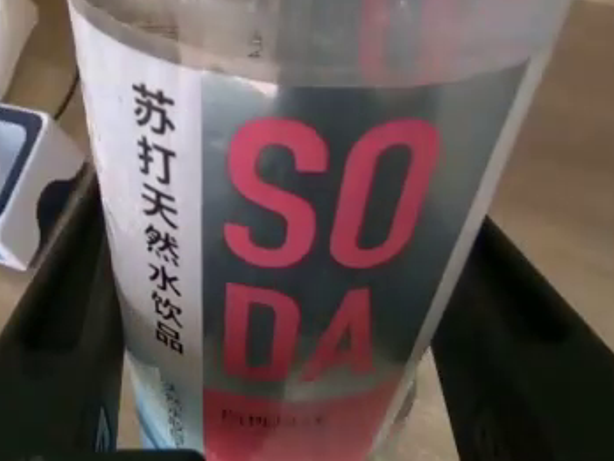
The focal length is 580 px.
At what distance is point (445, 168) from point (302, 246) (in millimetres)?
18

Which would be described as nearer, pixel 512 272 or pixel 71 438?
pixel 71 438

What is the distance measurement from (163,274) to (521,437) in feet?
0.16

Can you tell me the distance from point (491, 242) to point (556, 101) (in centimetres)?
40.5

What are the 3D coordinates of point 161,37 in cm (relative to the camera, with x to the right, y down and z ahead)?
(-1.4, -1.9, 5.5)

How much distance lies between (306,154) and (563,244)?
0.39 metres

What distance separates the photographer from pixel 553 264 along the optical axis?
0.41 m

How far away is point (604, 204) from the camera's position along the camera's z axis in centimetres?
42.5

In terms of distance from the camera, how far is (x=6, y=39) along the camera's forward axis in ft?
1.64

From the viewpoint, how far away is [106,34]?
0.189 ft

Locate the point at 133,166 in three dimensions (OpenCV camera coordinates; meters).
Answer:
(-0.021, -0.008, 0.067)

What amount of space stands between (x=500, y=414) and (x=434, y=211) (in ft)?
0.10

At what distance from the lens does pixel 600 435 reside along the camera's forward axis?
74 mm

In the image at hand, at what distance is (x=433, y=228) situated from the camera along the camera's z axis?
75 millimetres

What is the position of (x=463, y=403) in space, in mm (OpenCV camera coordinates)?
(24, 27, 97)

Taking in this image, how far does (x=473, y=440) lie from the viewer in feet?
0.31

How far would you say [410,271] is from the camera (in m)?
0.08

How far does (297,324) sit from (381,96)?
0.03m

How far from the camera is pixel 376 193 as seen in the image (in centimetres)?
6.6

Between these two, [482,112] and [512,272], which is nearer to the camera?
[482,112]
